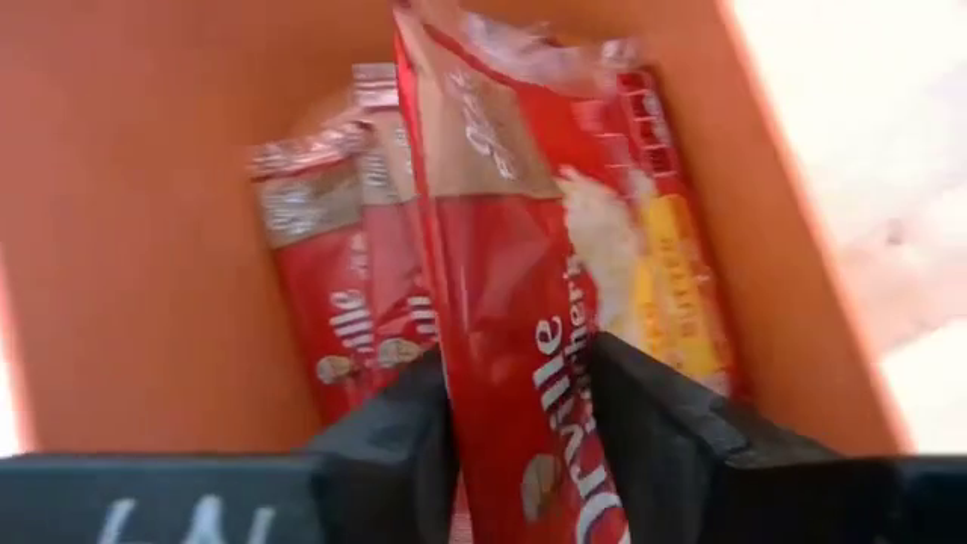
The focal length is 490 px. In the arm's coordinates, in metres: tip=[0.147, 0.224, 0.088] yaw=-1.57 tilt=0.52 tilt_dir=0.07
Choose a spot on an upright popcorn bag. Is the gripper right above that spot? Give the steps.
Upright popcorn bag: pixel (522, 287)
Where the gripper would land: (532, 361)
Gap right in the image ≈ -0.003 m
Gap up in the image ≈ 0.014 m
Image right, in the arm's axes = (cos(yaw), sin(yaw)) = (cos(-1.57), sin(-1.57)) = (0.001, -1.000)
Image up, in the arm's axes = (-sin(yaw), cos(yaw)) = (1.000, 0.001)
Move = gap right * image right + gap up * image up = -0.003 * (0.001, -1.000) + 0.014 * (1.000, 0.001) = (0.014, 0.003) m
Goal = tip + move = (0.147, 0.224) + (0.014, 0.003) = (0.161, 0.227) m
Length of the move = sqrt(0.014^2 + 0.003^2) = 0.014 m
Lined up (within 0.02 m)? 0.014 < 0.02, so yes
